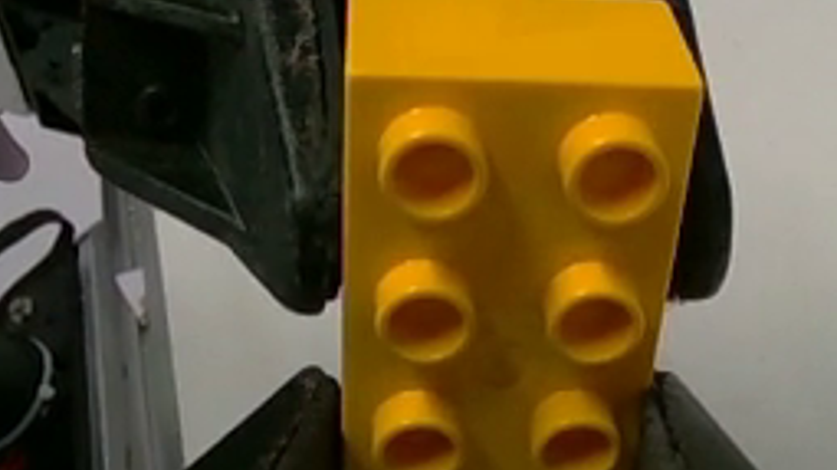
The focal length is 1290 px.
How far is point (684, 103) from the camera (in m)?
0.11
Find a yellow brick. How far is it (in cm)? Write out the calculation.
Pixel: (516, 119)
Endpoints: (346, 289), (667, 289)
Apparent size = 667 - 346 = 321 px
Physical size ~ 3.0 cm
Depth = focal length * physical size / apparent size = 1290 * 3.0 / 321 = 12.1 cm
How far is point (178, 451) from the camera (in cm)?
62.4
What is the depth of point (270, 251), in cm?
13.2
